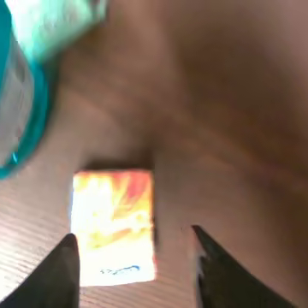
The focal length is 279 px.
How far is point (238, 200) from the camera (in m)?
0.223
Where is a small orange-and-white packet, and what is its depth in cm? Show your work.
Pixel: (113, 224)
Edge pixels: (111, 170), (115, 284)
Size in pixels = sqrt((115 - 111)^2 + (284 - 170)^2) = 114 px
Physical size ≈ 7.3 cm
Depth = focal length * physical size / size in pixels = 279 * 7.3 / 114 = 17.9 cm
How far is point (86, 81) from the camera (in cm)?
21.1
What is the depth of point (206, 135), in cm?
22.3
